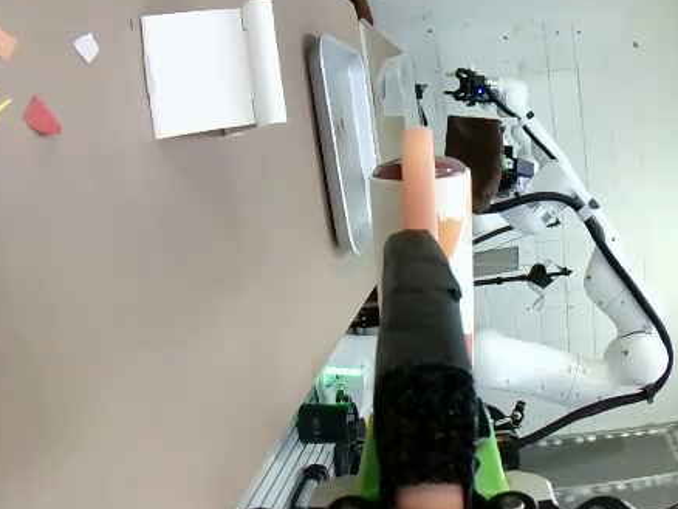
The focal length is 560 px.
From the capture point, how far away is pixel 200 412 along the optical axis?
1.487 feet

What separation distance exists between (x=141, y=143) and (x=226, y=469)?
0.293 metres

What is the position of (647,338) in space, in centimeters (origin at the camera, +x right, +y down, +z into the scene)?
(61.7, 16.8, 100.1)

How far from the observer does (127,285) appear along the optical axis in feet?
1.245

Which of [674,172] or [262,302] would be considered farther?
[674,172]

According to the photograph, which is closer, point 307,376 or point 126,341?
point 126,341

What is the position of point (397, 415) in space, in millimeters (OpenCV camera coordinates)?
(10, 29, 98)

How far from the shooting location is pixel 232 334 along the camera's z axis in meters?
0.530

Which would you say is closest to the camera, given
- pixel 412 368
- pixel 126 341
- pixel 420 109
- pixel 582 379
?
pixel 412 368

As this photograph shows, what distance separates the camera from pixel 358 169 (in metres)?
1.064

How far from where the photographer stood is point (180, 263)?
1.484ft

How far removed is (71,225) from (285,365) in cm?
36.5

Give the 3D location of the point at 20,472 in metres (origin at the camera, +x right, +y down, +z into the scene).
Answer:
(-0.177, 0.117, 0.258)

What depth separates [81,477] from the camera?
30.4 cm

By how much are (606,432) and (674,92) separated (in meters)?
2.701

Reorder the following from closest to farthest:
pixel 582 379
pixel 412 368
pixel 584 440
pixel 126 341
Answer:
pixel 412 368, pixel 126 341, pixel 582 379, pixel 584 440

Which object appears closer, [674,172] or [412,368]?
[412,368]

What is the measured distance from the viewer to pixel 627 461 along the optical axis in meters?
3.689

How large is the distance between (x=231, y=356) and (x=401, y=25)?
3717 millimetres

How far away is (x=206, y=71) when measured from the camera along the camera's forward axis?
43.4 centimetres

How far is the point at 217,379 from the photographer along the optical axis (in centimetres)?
48.9

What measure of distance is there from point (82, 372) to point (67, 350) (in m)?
0.019

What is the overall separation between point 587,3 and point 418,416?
4.067m
